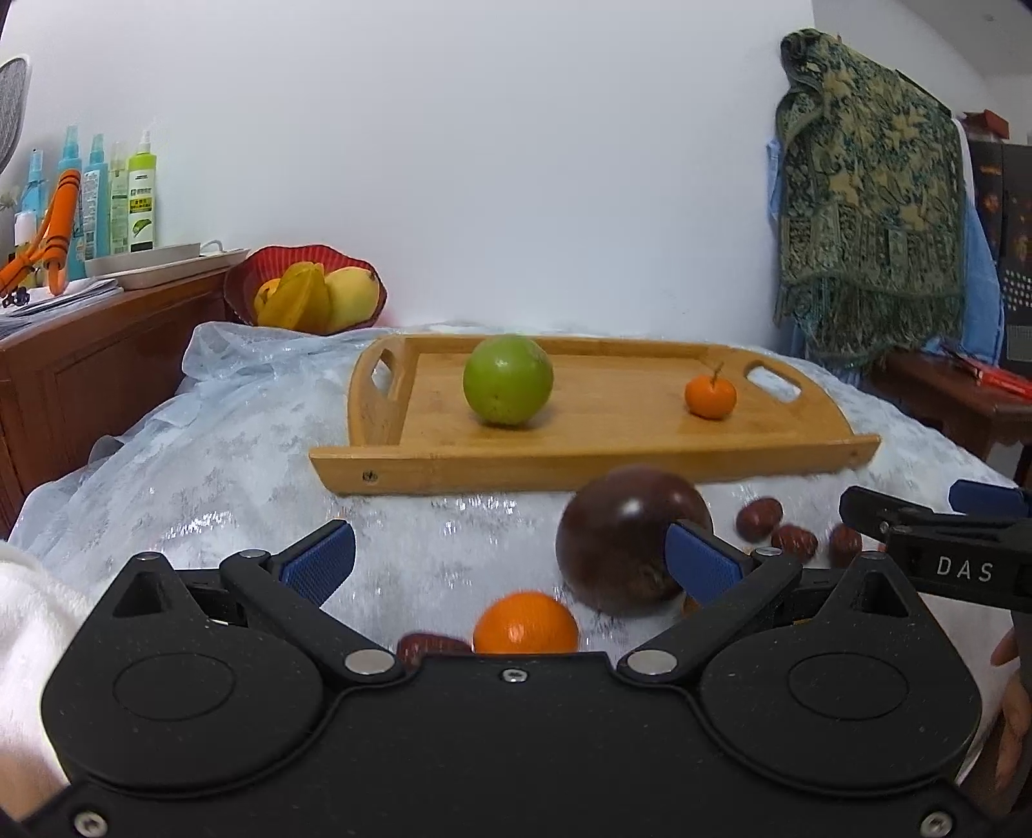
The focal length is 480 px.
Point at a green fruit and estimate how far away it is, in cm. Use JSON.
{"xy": [507, 376], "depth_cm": 29.4}
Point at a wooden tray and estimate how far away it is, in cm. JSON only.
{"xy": [614, 409], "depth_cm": 36.0}
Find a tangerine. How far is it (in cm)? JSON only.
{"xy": [528, 621], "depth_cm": 14.2}
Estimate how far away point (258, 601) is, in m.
0.072
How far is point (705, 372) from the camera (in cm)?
46.8
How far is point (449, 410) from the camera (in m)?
0.340
